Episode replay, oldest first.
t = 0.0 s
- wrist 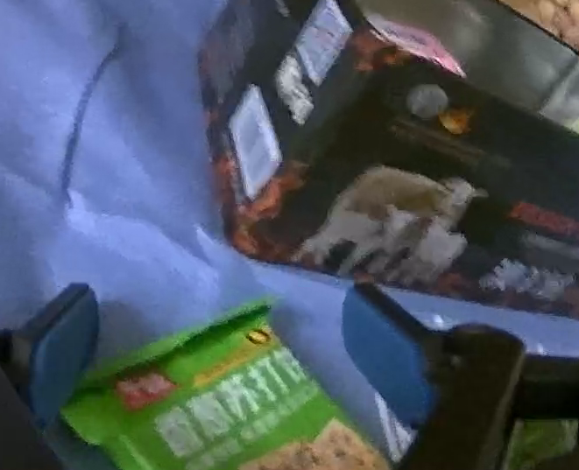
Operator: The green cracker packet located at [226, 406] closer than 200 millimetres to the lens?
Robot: Yes.
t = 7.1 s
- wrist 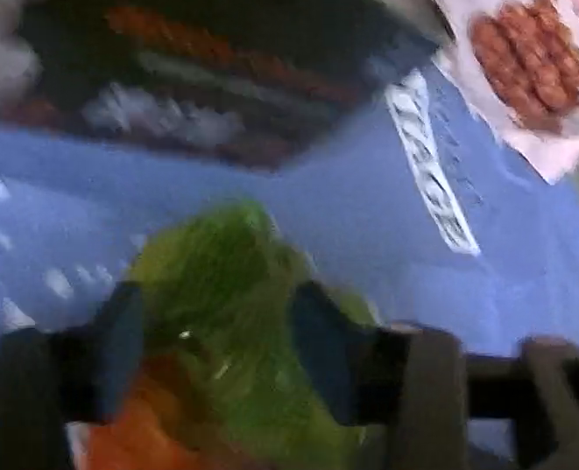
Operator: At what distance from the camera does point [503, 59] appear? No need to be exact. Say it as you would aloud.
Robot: Four hundred fifty-one millimetres.
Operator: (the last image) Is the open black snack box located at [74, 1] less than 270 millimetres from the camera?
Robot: Yes.
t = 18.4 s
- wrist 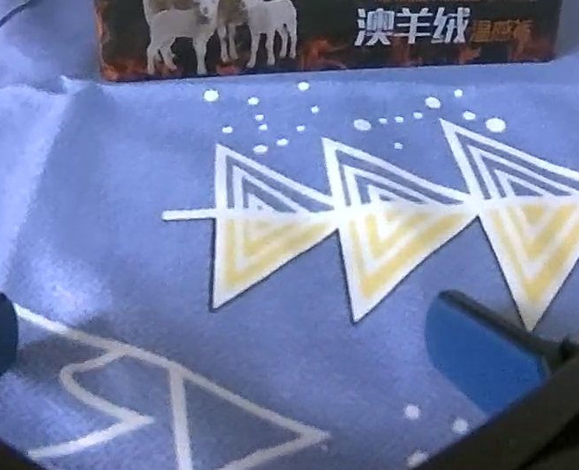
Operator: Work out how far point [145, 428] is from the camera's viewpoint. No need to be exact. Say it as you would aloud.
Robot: One hundred thirty-six millimetres.
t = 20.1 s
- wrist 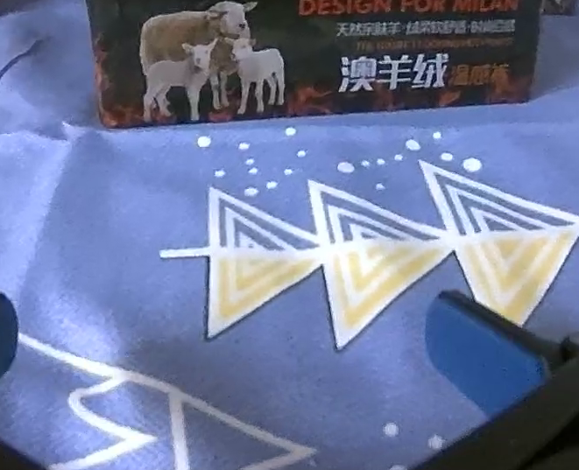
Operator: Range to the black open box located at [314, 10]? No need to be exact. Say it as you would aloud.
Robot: Two hundred forty-two millimetres.
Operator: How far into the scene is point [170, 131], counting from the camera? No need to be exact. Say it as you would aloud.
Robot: Two hundred fifty millimetres.
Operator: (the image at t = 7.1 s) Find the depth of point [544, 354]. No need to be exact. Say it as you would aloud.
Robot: Ninety-three millimetres.
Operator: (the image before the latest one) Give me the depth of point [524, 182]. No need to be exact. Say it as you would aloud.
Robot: Two hundred four millimetres.
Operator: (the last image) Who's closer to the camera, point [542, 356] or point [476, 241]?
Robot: Point [542, 356].
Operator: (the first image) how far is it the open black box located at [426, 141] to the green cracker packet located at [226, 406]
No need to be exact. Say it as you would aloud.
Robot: Ninety-three millimetres.
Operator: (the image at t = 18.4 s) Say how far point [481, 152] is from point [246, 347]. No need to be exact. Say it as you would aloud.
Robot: One hundred eleven millimetres.
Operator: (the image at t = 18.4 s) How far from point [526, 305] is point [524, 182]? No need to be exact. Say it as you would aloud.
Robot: Fifty-three millimetres.
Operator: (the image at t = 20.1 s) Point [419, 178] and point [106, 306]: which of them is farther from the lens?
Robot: Point [419, 178].
